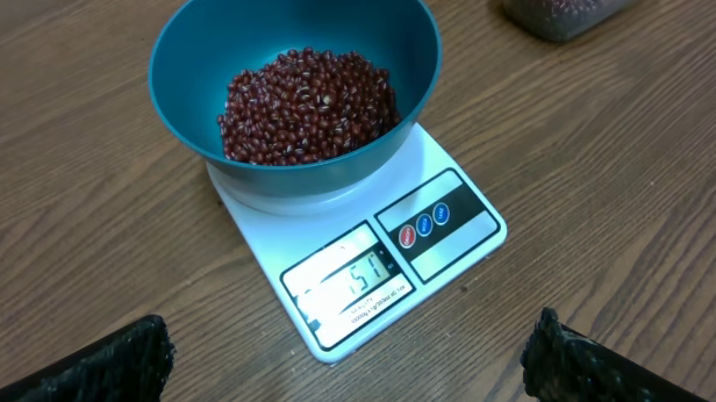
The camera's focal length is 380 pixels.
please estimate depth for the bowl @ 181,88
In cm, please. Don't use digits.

twenty-four centimetres

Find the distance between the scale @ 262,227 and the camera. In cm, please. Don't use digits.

twenty-five centimetres

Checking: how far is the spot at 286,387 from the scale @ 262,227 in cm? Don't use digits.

ten centimetres

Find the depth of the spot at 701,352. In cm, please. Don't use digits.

twenty-three centimetres

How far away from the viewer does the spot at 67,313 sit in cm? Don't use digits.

twenty-five centimetres

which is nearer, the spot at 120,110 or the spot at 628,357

the spot at 628,357

